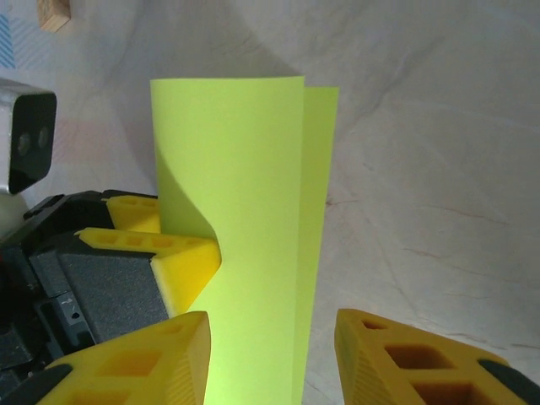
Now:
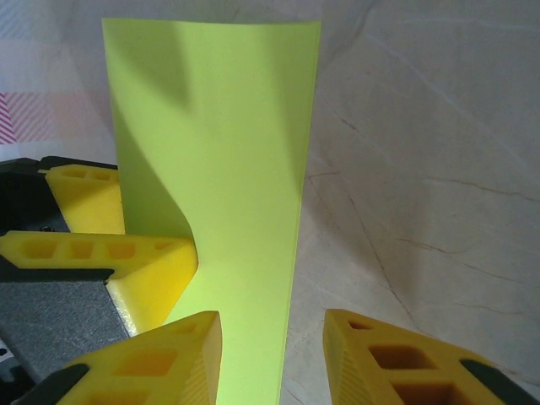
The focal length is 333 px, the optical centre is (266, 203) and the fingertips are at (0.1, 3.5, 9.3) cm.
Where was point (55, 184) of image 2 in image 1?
[113, 208]
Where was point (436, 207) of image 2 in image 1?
[430, 225]
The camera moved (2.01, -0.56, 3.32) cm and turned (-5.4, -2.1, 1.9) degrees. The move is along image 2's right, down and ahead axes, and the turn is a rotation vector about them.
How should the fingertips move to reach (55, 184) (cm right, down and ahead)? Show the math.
Match in image 1: (113, 208)
Lens distortion: small
With the camera's turn undone = (113, 208) rotated by (5.4, 2.1, -1.9) degrees = (127, 182)
Shift in x = 127 - 55 = 72 px
Pixels from centre = 127 - 266 = -139 px
Depth = (focal length · move right - pixels from centre · move ahead) / shift = (333 · 2.01 - (-139) · 3.32) / 72 = (669.33 - (-461.48)) / 72 = 1130.81 / 72 = 15.7 cm
Right of the camera ≈ -10.1 cm
Down from the camera ≈ -0.9 cm
Offset = (right, down, depth) - fingertips = (-10.1, -0.9, 15.7) - (0.1, 3.5, 9.3) = (-10.2, -4.4, 6.4) cm
Would closing now pinch that exact spot? no
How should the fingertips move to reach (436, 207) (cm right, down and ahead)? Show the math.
Match in image 1: (430, 225)
Lens distortion: small
With the camera's turn undone = (430, 225) rotated by (5.4, 2.1, -1.9) degrees = (445, 188)
Shift in y = 188 - 207 = -19 px
Pixels from centre = 188 - 203 = -15 px
Depth = (focal length · move down - pixels from centre · move ahead) / shift = (333 · (-0.56) - (-15) · 3.32) / (-19) = (-186.48 - (-49.8)) / (-19) = -136.68 / (-19) = 7.2 cm
Right of the camera = (x - centre x) · depth / focal length = (436 - 266) · 7.2 / 333 = 3.7 cm
Down from the camera = (y - centre y) · depth / focal length = (207 - 203) · 7.2 / 333 = 0.1 cm
Offset = (right, down, depth) - fingertips = (3.7, 0.1, 7.2) - (0.1, 3.5, 9.3) = (3.6, -3.4, -2.1) cm
Would closing now pinch that exact spot? no
